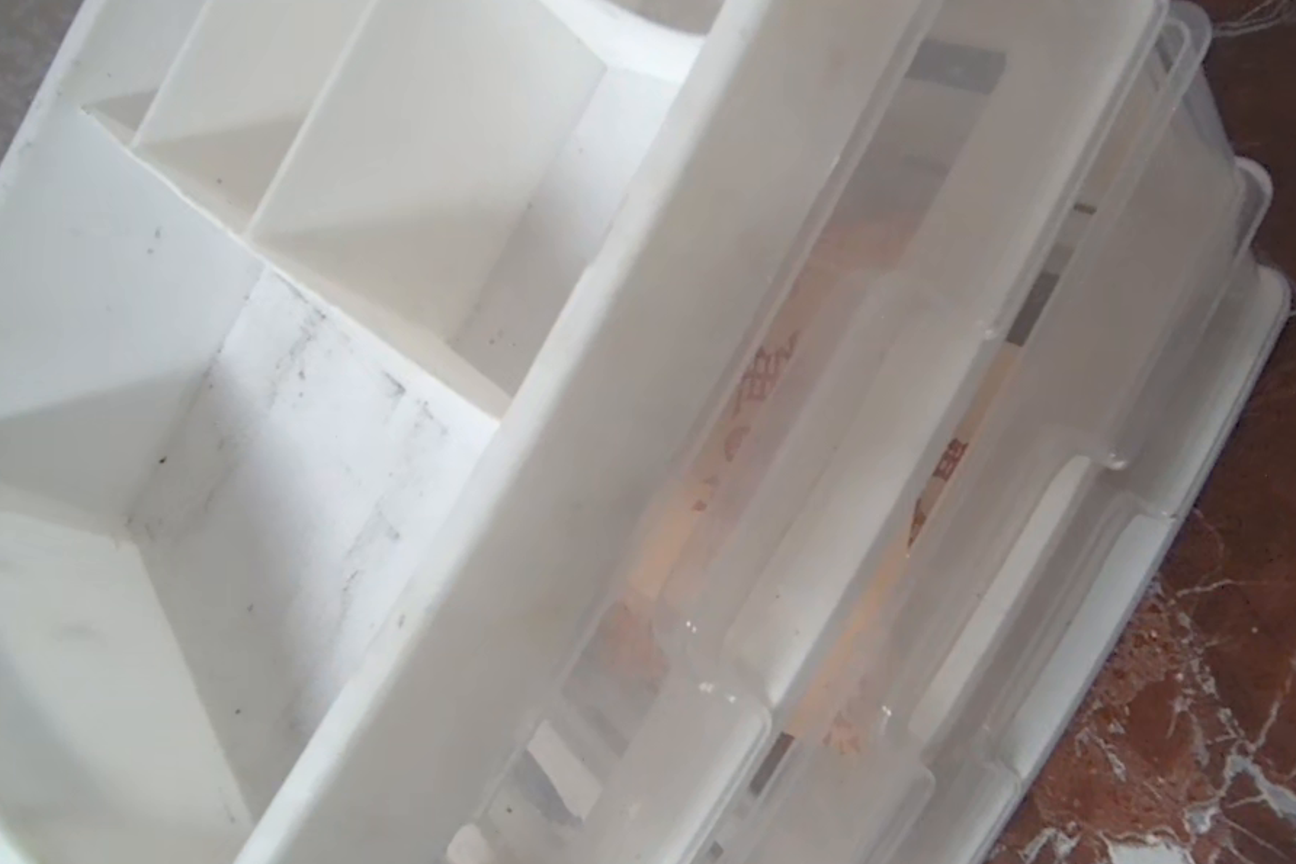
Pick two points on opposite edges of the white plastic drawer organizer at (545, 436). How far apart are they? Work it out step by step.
True span: about 31.7 cm
Opposite edges: (71, 32), (1142, 588)
Span in pixels = sqrt((1142 - 71)^2 + (588 - 32)^2) = 1207 px
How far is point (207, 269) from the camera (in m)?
0.261
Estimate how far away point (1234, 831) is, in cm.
25.6
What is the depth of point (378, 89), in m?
0.202
